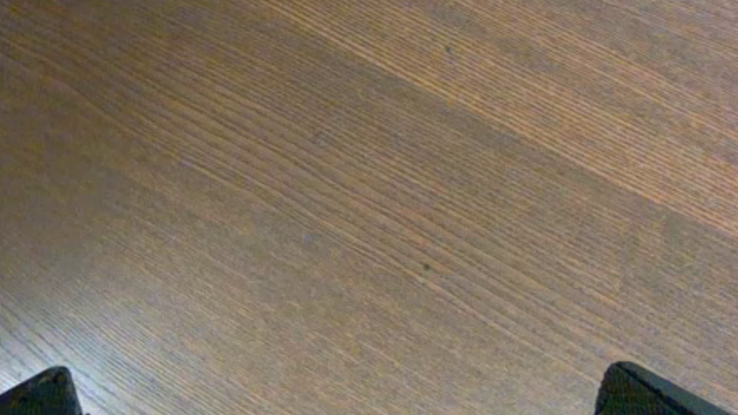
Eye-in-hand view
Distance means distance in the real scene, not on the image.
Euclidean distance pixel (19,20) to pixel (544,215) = 36.1 centimetres
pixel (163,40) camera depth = 34.1 centimetres
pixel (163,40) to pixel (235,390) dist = 22.4 centimetres
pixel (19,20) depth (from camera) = 35.2 centimetres
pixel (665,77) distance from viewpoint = 31.0 centimetres
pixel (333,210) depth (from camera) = 32.5 centimetres
